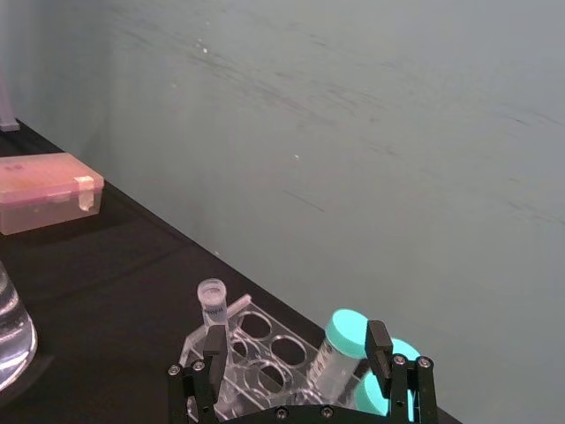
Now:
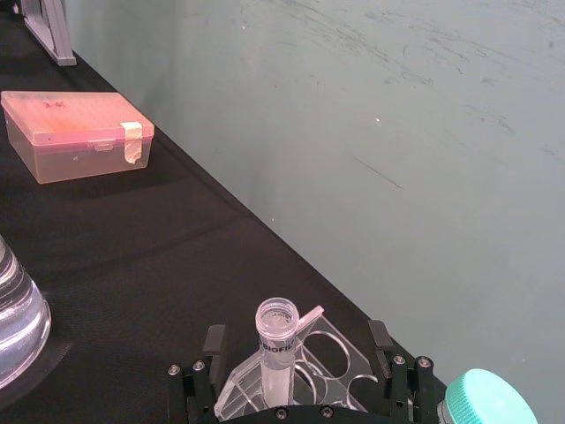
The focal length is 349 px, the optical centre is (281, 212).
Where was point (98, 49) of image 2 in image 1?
[28, 109]
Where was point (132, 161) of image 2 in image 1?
[86, 208]
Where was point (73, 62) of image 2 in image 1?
[17, 127]
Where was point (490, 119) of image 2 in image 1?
[380, 149]
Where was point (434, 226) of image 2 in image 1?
[354, 240]
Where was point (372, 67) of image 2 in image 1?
[287, 114]
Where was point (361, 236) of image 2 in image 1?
[297, 257]
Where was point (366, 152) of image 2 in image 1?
[291, 184]
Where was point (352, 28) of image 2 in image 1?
[266, 84]
